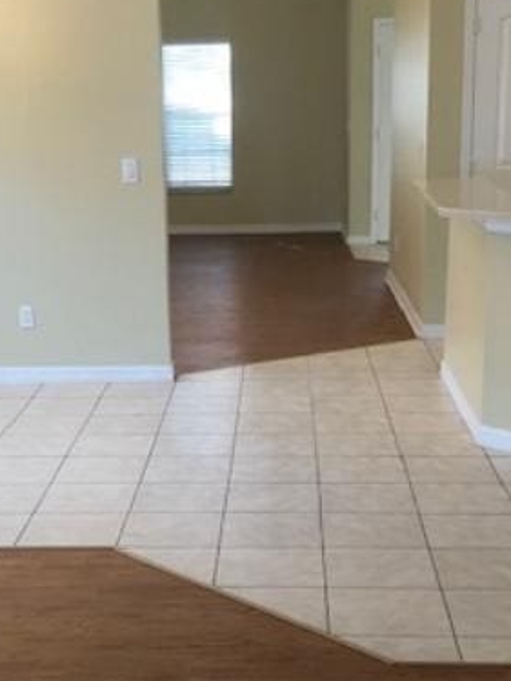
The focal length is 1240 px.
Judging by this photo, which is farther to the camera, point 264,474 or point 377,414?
point 377,414

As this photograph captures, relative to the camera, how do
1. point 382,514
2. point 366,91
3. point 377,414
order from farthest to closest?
1. point 366,91
2. point 377,414
3. point 382,514

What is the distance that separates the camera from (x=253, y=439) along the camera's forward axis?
17.8 feet

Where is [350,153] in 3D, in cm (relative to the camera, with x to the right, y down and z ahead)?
(83, -164, 1112)

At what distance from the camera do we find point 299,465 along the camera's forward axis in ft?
16.6

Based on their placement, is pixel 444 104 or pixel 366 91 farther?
pixel 366 91

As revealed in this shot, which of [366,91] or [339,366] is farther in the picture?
[366,91]

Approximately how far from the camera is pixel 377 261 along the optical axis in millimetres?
10524

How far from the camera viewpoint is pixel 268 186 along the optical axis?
12519 mm

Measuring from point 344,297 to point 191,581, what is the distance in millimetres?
5175

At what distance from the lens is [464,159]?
705 centimetres

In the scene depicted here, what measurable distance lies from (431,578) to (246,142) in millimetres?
8975

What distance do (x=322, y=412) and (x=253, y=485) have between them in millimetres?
1138

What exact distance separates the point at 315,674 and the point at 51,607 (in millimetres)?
911

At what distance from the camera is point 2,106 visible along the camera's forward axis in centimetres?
621

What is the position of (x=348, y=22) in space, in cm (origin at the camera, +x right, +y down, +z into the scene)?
(83, -287, 1148)

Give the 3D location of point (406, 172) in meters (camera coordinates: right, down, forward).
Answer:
(0.98, -1.09, 8.24)

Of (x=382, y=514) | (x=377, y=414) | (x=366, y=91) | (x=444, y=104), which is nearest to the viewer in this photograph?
(x=382, y=514)

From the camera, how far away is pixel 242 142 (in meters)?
12.4

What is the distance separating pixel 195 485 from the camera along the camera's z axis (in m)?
4.81

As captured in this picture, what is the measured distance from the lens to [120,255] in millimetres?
6362

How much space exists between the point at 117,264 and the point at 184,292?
297cm

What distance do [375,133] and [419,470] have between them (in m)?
6.46
